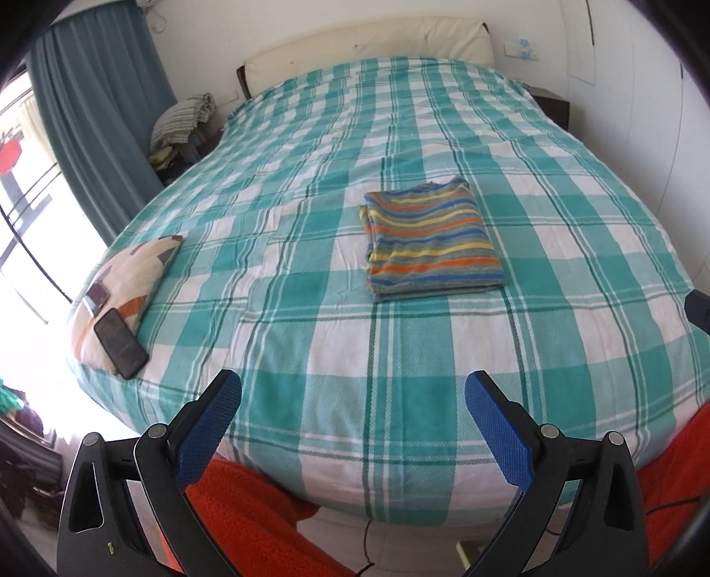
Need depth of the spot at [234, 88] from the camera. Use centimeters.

About 159.7 cm.

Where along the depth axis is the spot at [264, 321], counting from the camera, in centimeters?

Depth: 39.3 cm.

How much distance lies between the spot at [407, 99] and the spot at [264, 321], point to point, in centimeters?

Around 118.3 cm, point to point.

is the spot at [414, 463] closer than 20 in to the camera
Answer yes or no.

yes

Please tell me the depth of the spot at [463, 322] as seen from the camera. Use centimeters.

That's 31.4 cm.

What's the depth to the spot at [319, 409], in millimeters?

Around 296 mm.

